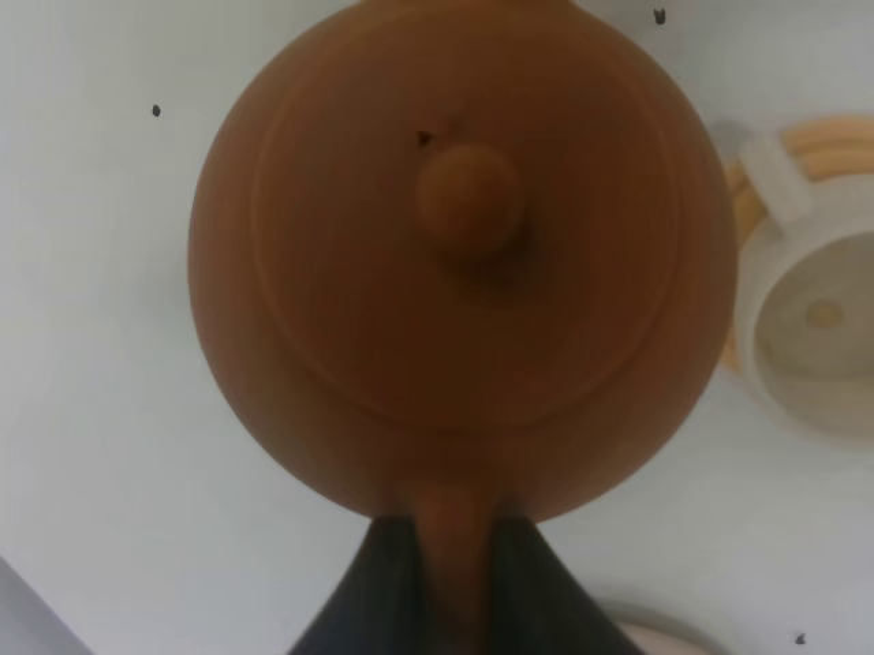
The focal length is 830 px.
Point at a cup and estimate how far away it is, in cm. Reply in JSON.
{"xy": [806, 276], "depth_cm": 19.7}
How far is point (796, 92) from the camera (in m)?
0.19
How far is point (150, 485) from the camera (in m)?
0.28
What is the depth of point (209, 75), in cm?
21.2
